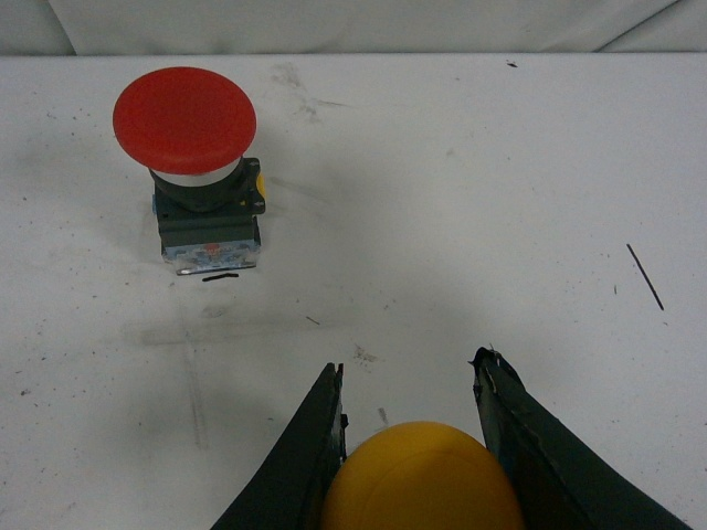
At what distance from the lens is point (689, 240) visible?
0.240 metres

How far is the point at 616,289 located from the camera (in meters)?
0.216

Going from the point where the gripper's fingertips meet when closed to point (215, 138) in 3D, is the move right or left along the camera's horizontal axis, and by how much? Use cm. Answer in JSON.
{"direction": "left", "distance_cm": 4.7}

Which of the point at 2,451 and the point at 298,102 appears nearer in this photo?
the point at 2,451

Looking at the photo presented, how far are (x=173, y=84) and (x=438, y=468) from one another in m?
0.122

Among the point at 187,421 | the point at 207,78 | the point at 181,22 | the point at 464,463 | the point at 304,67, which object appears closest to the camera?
the point at 464,463

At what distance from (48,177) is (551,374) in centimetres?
23.5

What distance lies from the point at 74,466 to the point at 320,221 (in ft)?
0.431

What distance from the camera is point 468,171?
23.3cm

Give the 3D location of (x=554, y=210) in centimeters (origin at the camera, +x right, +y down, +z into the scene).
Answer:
(10.6, -3.2, 23.2)

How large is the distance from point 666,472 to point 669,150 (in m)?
0.195

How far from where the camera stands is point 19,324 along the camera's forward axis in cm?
16.2

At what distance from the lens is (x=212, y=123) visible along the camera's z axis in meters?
0.126

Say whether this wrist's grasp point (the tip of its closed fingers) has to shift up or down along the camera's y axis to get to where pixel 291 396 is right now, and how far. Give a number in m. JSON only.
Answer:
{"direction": "down", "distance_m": 0.026}

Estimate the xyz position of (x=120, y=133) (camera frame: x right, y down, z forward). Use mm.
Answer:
(-63, -37, 117)

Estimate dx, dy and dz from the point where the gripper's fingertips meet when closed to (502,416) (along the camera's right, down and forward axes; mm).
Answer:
(20, 5, -17)

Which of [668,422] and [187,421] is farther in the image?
[668,422]

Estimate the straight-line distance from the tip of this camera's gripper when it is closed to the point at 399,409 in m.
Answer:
0.079

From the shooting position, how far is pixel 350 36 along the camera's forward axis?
0.789 ft

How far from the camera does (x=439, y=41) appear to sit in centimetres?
25.8

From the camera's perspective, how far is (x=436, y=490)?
0.071 metres

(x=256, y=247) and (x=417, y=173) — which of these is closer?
(x=256, y=247)

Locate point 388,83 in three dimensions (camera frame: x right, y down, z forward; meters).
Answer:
(0.019, -0.107, 0.251)

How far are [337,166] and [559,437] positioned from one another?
17.2 cm

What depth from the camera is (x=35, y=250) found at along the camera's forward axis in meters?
0.175

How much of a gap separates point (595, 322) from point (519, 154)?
0.101 metres

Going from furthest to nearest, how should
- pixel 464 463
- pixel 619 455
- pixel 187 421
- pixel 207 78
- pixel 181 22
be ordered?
pixel 181 22, pixel 619 455, pixel 187 421, pixel 207 78, pixel 464 463
